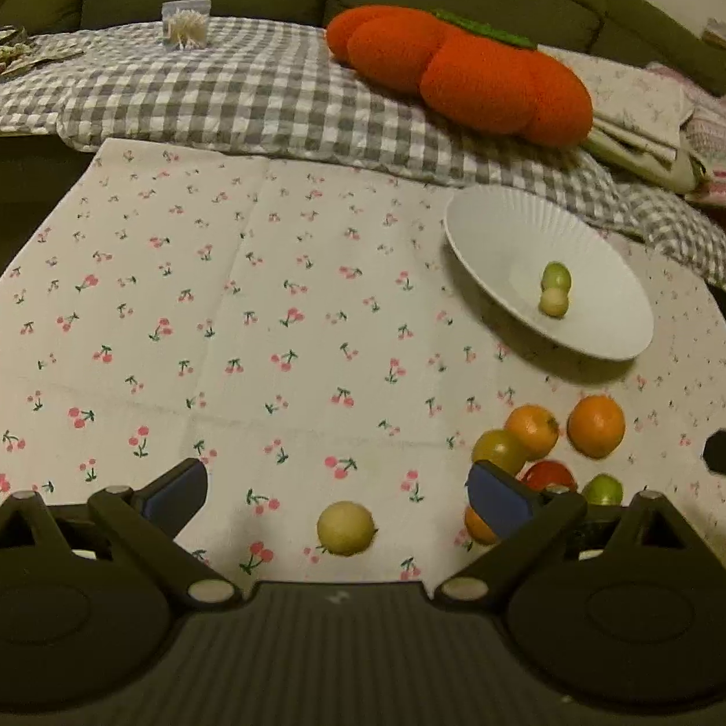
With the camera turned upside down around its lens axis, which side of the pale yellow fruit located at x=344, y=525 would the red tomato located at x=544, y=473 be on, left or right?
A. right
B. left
B
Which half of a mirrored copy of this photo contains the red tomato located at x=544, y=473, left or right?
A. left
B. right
A
